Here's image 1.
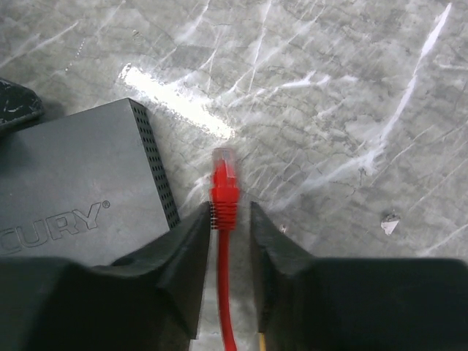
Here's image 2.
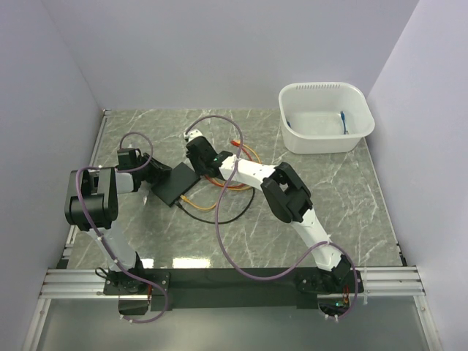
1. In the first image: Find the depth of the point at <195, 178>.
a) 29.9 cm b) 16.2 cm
b
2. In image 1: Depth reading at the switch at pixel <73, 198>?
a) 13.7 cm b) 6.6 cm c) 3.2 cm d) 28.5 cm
a
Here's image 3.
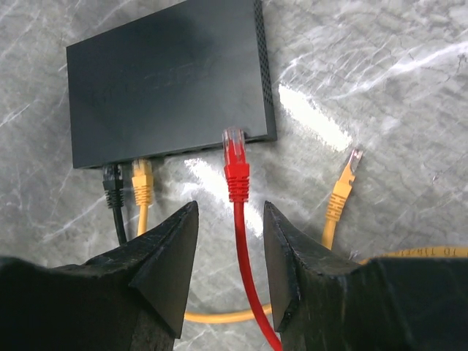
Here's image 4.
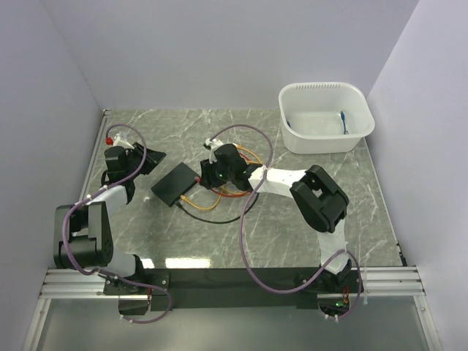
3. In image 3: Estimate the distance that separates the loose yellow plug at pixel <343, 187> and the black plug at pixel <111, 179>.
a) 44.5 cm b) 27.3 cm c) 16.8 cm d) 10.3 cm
c
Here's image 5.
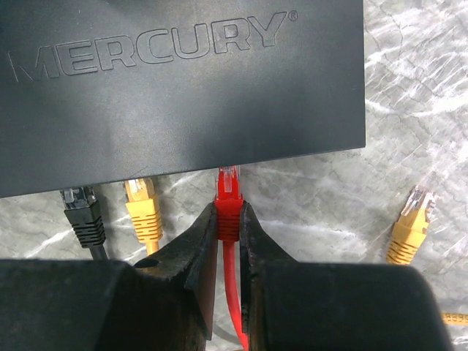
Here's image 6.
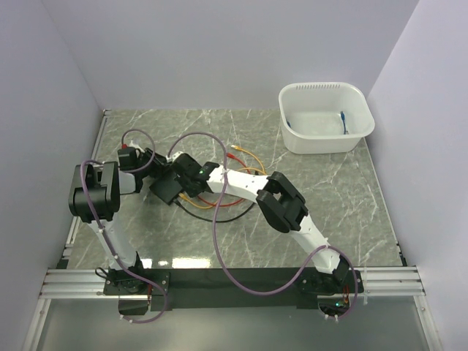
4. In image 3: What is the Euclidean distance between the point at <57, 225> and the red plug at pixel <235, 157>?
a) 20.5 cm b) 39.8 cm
a
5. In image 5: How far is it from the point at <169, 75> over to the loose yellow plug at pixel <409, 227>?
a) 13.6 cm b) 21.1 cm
a
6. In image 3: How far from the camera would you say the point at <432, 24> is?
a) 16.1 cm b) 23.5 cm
a
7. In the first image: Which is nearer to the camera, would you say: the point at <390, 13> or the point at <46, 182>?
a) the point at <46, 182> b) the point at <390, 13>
a
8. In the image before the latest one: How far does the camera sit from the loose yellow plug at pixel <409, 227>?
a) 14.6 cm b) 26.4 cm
a
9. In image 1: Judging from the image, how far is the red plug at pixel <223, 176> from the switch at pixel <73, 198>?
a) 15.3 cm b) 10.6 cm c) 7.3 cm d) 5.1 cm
c
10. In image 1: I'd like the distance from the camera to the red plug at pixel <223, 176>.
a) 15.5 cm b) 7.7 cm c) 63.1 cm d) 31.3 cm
a
